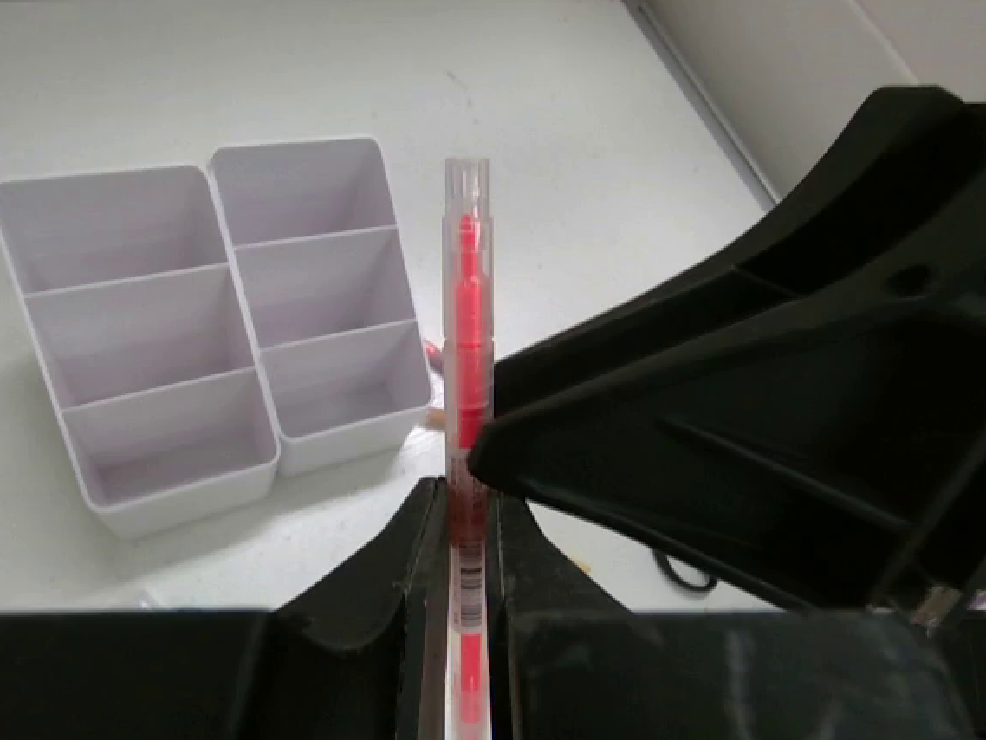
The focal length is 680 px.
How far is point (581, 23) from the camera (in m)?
0.71
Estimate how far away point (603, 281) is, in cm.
58.2
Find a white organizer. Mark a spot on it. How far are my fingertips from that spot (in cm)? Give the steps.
Where the fingertips would meet: pixel (474, 492), depth ~ 14.9 cm
White organizer: pixel (224, 330), depth ~ 39.7 cm
Forward = object depth - fingertip depth = 39.7 - 14.9 = 24.8 cm
Right of the fingertips ~ -15.7 cm
Down from the fingertips ~ -6.8 cm
Straight-line distance = sqrt(forward**2 + right**2 + down**2) = sqrt(24.8**2 + (-15.7)**2 + (-6.8)**2) = 30.1 cm
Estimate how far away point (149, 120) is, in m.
0.49
